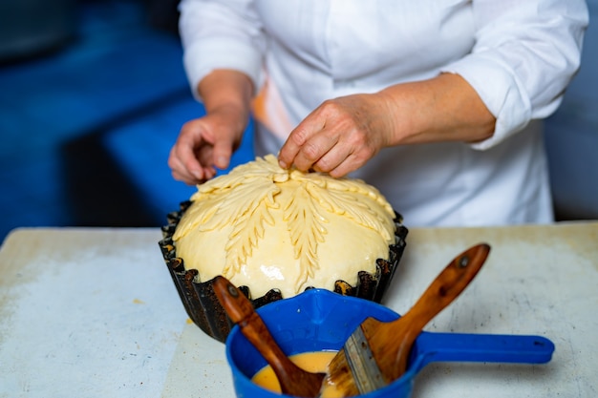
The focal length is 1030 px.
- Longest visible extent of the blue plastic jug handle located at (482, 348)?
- 125mm
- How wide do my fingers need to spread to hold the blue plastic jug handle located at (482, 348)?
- 24mm
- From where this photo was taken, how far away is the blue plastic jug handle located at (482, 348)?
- 942mm
